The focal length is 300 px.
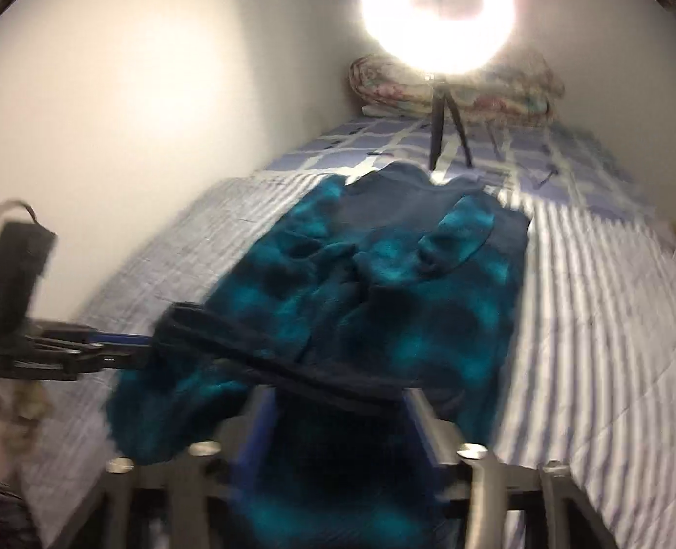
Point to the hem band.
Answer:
(283,365)

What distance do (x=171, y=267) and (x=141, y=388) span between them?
27.1 cm

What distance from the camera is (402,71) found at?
0.853 metres

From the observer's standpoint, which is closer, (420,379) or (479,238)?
(420,379)

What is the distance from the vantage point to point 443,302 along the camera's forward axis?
0.728 ft

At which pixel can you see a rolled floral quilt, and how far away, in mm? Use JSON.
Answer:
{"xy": [503, 96], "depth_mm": 753}

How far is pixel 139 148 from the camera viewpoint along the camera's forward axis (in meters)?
0.486

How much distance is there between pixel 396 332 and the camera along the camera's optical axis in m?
0.215

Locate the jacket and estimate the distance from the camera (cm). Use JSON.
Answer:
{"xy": [381, 286], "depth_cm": 24.2}

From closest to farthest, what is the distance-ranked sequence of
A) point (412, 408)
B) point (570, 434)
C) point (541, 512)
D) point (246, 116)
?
point (541, 512) → point (412, 408) → point (570, 434) → point (246, 116)

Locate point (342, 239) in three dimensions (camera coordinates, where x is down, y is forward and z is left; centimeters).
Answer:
(-4.1, 34.3, -0.5)

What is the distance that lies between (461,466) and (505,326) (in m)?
0.177

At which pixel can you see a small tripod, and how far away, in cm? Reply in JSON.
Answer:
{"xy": [437, 120], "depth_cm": 51.1}

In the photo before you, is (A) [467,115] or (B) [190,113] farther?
(A) [467,115]

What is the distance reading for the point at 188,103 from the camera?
54.3 centimetres

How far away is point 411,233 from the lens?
0.342m

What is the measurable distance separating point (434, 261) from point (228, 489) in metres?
0.235

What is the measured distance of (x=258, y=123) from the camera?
2.381 feet

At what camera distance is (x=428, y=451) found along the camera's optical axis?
0.069 m

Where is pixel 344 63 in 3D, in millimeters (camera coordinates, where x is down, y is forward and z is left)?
(-796, 924, -25)

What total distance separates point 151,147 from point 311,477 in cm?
65.6
